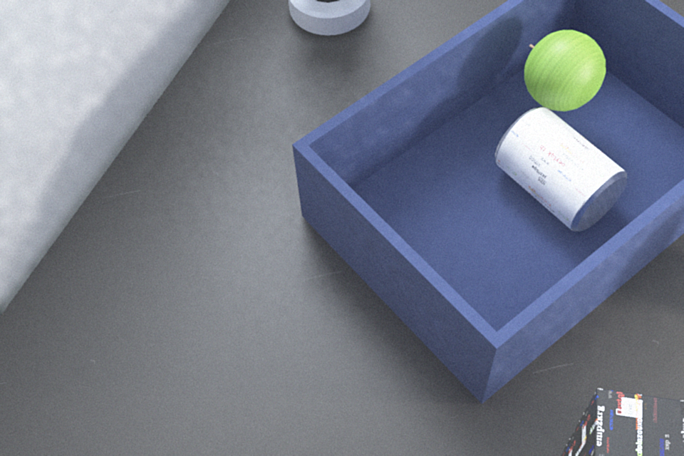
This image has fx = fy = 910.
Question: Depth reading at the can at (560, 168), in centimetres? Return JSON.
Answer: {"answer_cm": 85.1}

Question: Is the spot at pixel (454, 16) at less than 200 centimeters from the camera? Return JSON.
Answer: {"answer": true}

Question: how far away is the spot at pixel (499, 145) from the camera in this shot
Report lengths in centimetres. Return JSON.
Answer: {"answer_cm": 89.0}

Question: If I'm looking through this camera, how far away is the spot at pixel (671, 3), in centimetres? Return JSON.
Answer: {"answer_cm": 105.2}

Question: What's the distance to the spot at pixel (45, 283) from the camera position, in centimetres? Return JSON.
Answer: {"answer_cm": 88.8}

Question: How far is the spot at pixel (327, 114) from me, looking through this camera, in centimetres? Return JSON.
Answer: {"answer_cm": 98.5}

